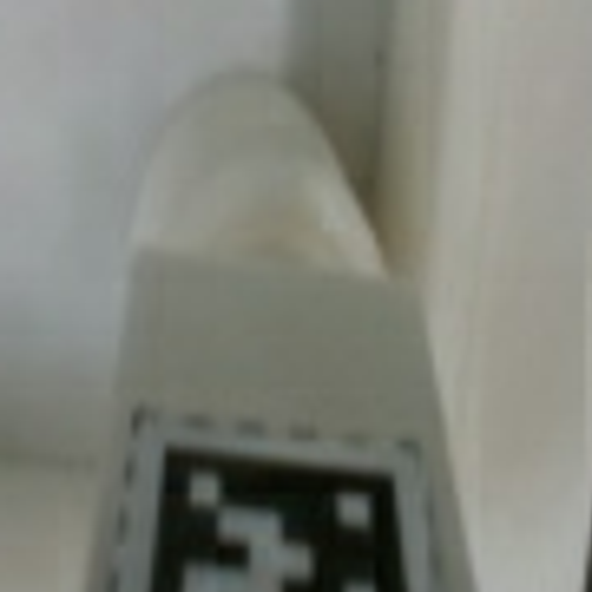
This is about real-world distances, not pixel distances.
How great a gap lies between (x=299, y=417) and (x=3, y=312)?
2.64 inches

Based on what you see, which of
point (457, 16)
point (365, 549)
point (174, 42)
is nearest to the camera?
point (365, 549)

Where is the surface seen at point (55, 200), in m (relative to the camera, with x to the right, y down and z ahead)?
(-0.034, -0.008, 0.148)

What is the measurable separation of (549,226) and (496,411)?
15 mm

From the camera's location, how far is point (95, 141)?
0.147 meters

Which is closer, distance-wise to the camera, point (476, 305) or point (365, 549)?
point (365, 549)

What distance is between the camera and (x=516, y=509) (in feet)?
0.459

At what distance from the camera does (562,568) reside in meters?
0.143

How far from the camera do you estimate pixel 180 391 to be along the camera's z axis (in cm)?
9.8

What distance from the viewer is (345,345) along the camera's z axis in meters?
0.106

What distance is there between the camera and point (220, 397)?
0.098 metres

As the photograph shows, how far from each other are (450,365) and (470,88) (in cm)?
2.0

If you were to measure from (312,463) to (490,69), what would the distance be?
4.7 cm

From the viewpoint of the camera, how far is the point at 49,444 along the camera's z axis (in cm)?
15.4

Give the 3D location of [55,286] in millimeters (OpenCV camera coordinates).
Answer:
(-35, -1, 150)

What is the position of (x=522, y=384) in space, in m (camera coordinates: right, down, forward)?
(0.030, 0.007, 0.137)

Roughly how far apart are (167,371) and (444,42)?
0.158ft

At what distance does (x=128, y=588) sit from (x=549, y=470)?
0.244 feet

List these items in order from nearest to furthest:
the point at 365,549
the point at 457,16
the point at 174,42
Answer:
the point at 365,549 < the point at 457,16 < the point at 174,42

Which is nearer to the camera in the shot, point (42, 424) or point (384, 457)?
point (384, 457)

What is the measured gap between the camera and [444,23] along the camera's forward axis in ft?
0.425

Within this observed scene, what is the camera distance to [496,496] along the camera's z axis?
5.47 inches

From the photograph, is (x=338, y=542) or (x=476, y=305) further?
(x=476, y=305)
